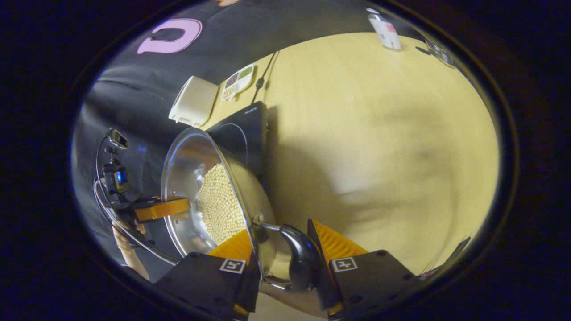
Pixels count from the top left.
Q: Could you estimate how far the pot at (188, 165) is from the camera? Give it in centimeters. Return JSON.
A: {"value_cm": 22.0}
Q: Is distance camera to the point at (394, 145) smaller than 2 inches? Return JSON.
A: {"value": false}
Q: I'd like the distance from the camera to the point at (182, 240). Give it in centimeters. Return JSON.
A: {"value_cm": 19.8}
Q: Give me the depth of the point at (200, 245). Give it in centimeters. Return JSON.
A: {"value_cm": 21.0}
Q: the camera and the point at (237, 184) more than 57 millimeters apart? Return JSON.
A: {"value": true}
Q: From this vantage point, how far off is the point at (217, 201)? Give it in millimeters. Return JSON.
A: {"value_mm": 219}
